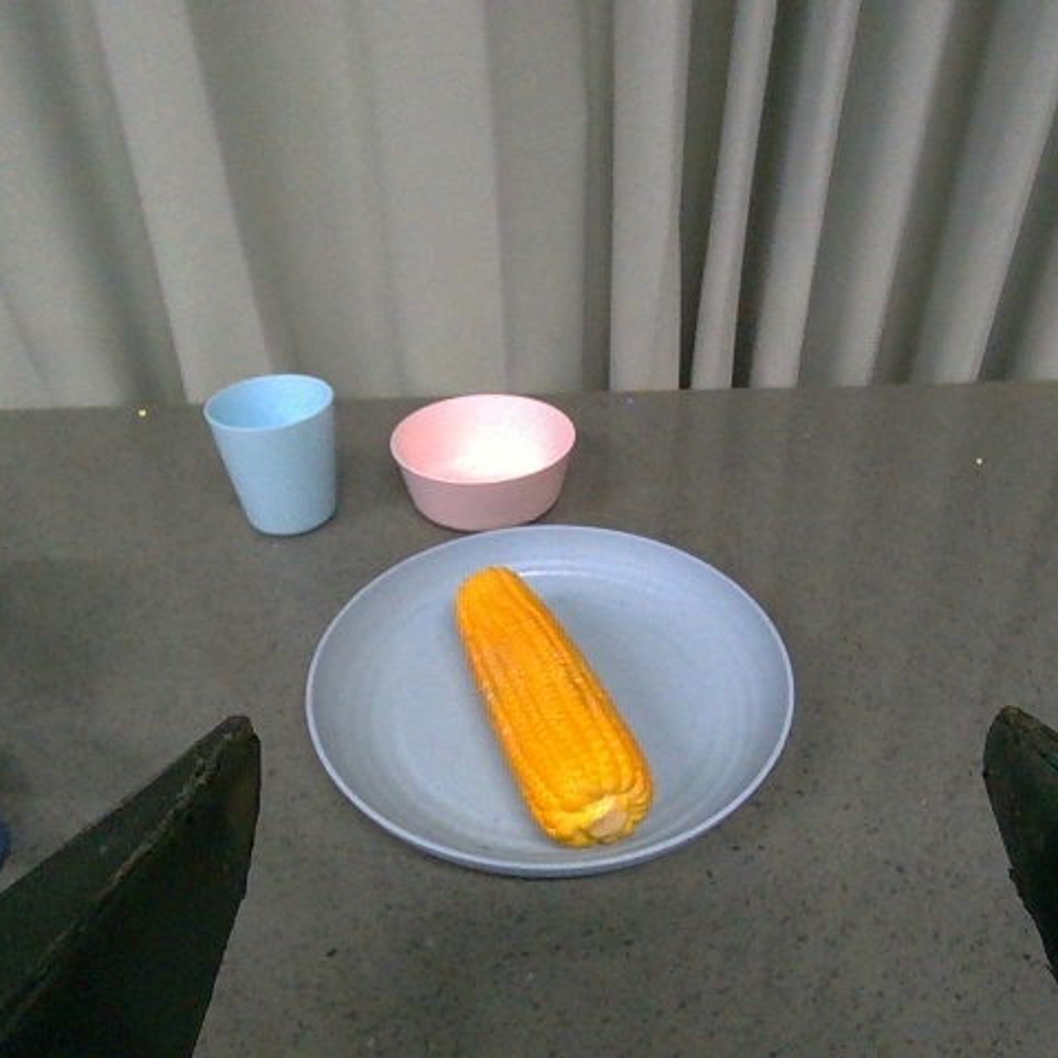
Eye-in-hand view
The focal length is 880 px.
**I want a half-size crop that includes the part of the plate at (691, 660). Which half do I discard, left or right? Return JSON.**
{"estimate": "left"}

**Pushed sideways the long way to the frame's border, which border does the plate at (691, 660) hit, right or left? Return JSON.**
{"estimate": "left"}

